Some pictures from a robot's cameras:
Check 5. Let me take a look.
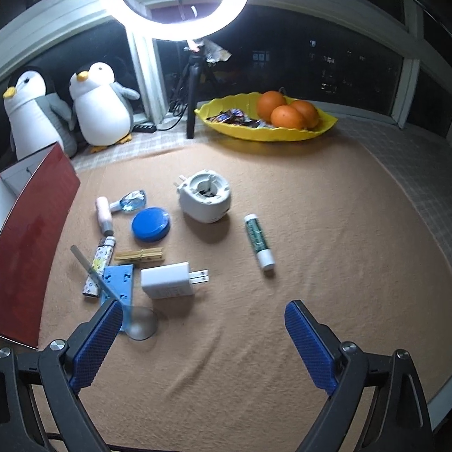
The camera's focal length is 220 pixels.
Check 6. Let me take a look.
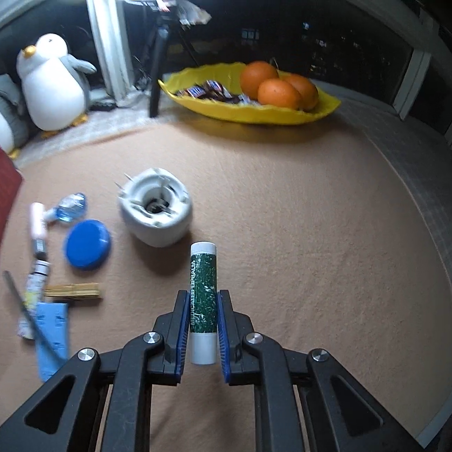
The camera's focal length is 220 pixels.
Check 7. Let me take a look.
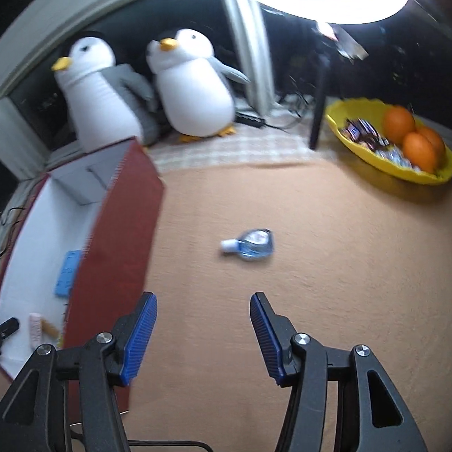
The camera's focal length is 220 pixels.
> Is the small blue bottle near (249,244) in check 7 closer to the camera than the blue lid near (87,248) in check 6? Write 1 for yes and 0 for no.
0
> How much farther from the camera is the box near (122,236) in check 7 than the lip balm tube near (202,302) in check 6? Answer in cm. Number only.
10.0
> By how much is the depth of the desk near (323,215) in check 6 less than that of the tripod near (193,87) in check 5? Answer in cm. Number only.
13.7
